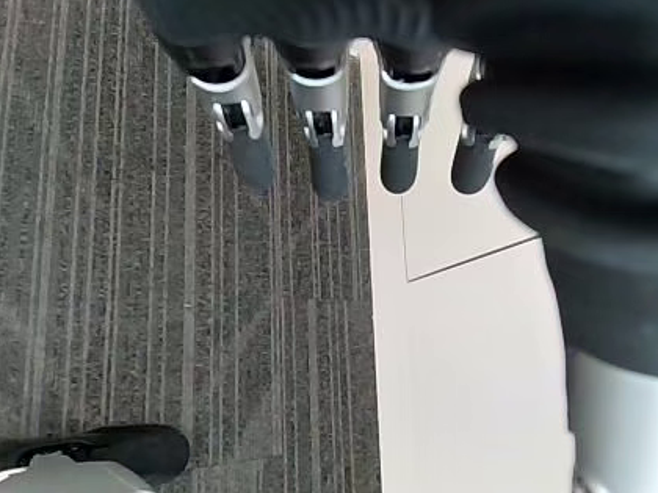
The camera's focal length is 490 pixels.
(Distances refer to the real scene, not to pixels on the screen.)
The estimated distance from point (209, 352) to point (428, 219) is 31 cm.
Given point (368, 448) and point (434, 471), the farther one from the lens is point (368, 448).
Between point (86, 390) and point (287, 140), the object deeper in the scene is point (287, 140).
